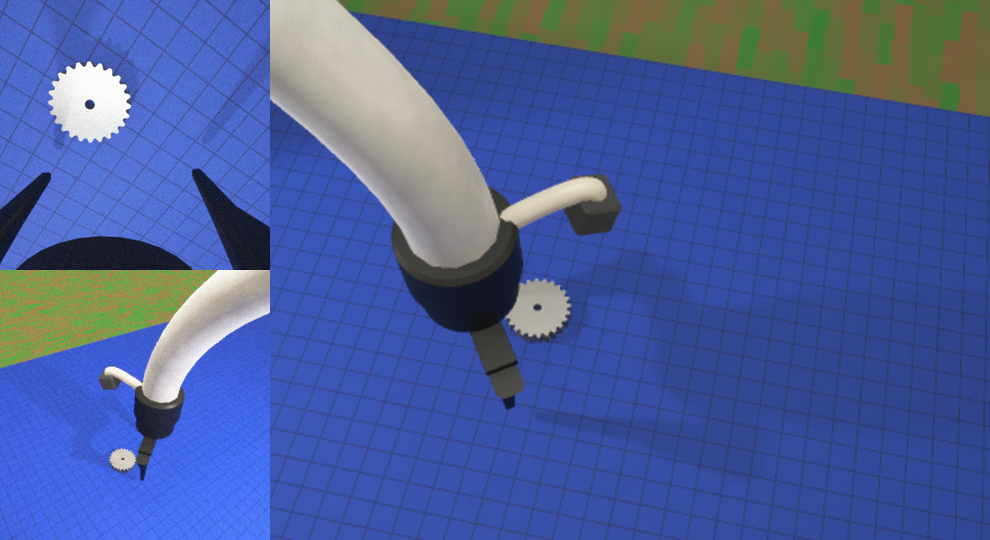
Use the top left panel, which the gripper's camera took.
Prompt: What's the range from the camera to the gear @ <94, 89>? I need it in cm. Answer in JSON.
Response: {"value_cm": 13.9}

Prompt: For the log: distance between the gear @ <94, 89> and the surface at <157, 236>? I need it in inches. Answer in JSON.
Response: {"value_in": 5.0}

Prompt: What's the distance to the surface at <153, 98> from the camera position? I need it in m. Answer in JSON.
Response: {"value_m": 0.152}

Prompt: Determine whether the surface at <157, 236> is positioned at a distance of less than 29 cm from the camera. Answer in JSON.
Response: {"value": true}

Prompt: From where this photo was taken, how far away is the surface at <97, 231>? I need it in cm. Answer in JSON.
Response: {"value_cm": 18.8}

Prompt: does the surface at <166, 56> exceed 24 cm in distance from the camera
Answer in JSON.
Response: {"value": false}

